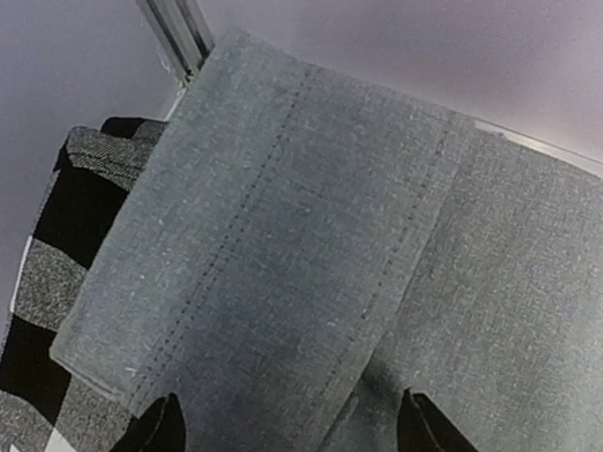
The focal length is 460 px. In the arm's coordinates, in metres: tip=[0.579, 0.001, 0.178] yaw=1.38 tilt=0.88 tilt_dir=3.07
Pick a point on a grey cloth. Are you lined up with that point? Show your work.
Grey cloth: pixel (354, 247)
Where the gripper would land, going straight down: (298, 415)
Gap right in the picture ~ 0.016 m
Gap up in the picture ~ 0.044 m
Picture right, in the arm's axes = (cos(yaw), sin(yaw)) = (cos(1.38), sin(1.38)) = (0.190, 0.982)
Picture up, in the arm's axes = (-sin(yaw), cos(yaw)) = (-0.982, 0.190)
Move = gap right * picture right + gap up * picture up = 0.016 * (0.190, 0.982) + 0.044 * (-0.982, 0.190) = (-0.040, 0.024) m
New position = tip + move = (0.579, 0.001) + (-0.040, 0.024) = (0.539, 0.025) m
Distance to move = sqrt((-0.040)**2 + 0.024**2) = 0.047 m
Lined up (within 0.02 m)? 0.047 >= 0.02, so no
